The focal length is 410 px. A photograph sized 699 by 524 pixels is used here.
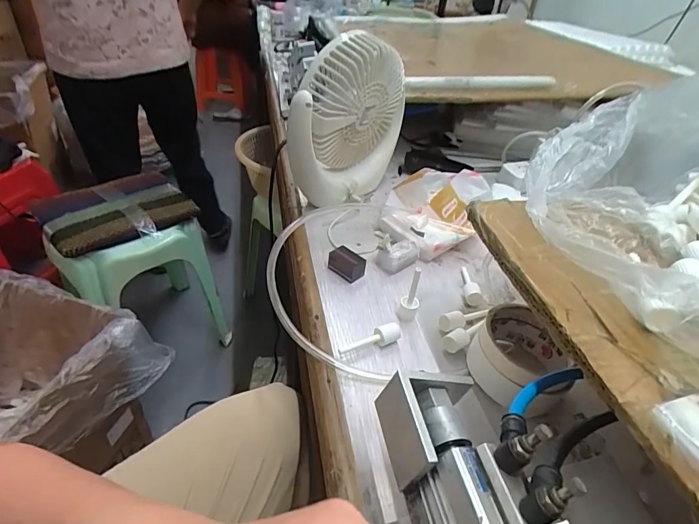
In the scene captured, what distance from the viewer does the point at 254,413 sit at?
0.39 meters

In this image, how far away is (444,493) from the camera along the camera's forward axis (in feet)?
0.73

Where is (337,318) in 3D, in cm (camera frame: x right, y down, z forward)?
(-1.2, 6.0, 43.6)

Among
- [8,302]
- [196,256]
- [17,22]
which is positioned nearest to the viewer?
[8,302]

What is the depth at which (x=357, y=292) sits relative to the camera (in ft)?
1.54

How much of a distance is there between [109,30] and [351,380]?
3.535 ft

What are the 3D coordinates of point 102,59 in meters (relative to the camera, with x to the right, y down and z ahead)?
(-0.621, -0.509, 1.043)

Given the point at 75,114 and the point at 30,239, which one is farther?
the point at 30,239

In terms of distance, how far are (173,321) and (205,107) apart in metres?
1.77

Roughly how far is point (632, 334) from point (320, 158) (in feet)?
1.38

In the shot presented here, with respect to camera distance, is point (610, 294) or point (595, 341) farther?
point (610, 294)

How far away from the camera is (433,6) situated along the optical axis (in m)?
2.06

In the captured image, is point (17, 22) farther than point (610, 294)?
Yes

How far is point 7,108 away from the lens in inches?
58.86

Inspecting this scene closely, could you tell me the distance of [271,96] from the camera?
90.7 centimetres

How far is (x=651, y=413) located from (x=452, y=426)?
0.340 ft

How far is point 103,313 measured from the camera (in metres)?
0.74

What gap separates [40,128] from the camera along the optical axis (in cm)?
175.4

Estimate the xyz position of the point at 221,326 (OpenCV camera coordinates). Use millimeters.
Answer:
(-377, 190, 1216)

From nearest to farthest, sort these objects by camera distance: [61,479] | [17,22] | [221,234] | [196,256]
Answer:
[61,479], [196,256], [221,234], [17,22]

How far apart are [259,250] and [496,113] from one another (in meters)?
0.85

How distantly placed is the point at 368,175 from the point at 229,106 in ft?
7.63

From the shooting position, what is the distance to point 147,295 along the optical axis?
1.44 meters
